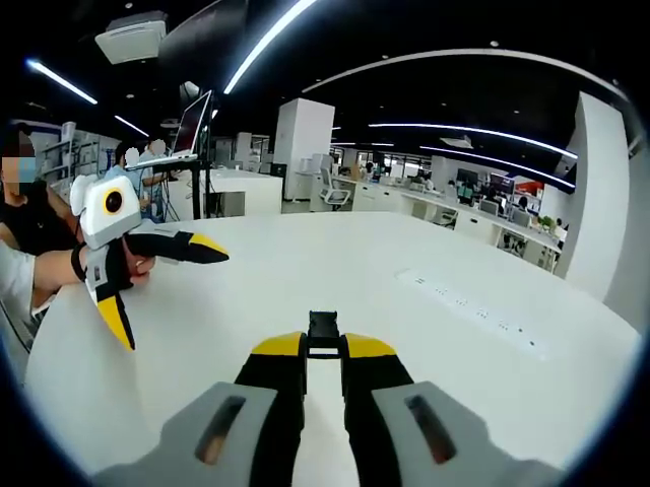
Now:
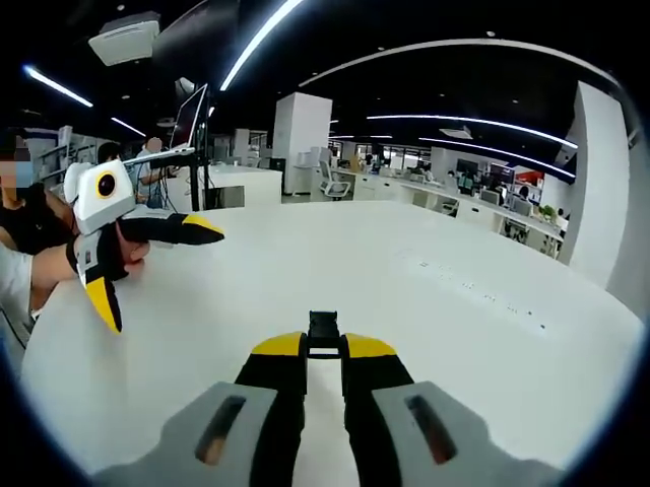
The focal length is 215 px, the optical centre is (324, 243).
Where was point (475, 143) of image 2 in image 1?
[476, 153]
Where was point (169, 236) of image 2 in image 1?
[175, 254]
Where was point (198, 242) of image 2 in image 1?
[204, 261]
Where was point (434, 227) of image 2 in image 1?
[432, 241]
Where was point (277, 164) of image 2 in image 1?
[278, 170]
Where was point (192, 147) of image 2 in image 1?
[195, 154]
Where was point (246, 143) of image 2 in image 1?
[248, 147]
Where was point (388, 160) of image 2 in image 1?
[389, 168]
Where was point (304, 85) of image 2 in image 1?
[307, 91]
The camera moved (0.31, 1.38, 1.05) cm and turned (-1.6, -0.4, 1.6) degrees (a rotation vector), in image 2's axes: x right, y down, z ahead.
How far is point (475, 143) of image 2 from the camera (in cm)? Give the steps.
Same point in image 1: (476, 153)
Lens distortion: too large to triangulate
Depth by eye ≈ 378.4 cm
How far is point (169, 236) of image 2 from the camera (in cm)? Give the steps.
Same point in image 1: (175, 254)
Lens distortion: too large to triangulate
Depth by eye ≈ 16.4 cm
